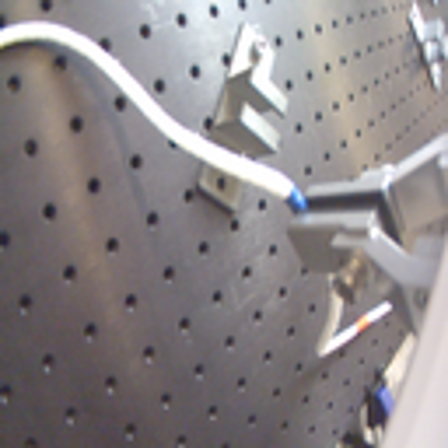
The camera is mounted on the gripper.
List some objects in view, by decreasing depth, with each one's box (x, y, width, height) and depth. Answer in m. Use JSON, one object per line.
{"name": "metal bracket", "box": [410, 4, 38, 87], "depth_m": 0.383}
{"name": "metal bracket", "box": [200, 24, 87, 186], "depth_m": 0.195}

